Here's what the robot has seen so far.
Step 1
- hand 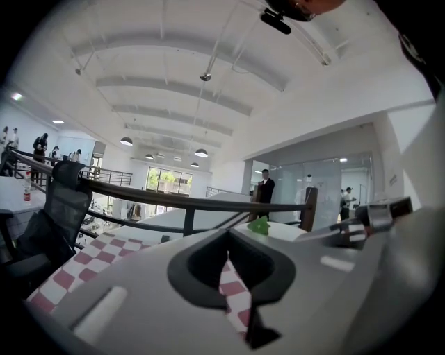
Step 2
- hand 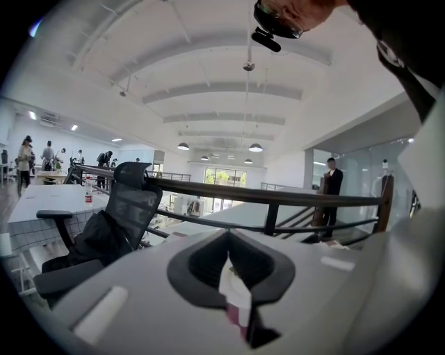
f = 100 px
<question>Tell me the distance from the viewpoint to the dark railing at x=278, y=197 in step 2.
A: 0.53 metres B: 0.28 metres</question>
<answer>A</answer>
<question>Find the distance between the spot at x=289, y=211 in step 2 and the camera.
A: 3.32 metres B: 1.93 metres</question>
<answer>B</answer>
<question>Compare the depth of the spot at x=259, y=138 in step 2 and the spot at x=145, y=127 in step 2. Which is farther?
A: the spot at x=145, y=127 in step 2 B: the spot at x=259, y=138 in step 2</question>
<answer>B</answer>
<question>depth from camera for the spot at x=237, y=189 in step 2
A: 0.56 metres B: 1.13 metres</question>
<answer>A</answer>
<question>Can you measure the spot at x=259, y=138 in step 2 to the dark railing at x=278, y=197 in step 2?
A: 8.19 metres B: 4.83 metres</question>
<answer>B</answer>
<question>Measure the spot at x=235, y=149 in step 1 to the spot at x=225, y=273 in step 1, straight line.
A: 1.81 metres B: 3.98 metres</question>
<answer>B</answer>
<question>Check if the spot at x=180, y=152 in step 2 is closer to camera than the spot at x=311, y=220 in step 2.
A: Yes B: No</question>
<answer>B</answer>
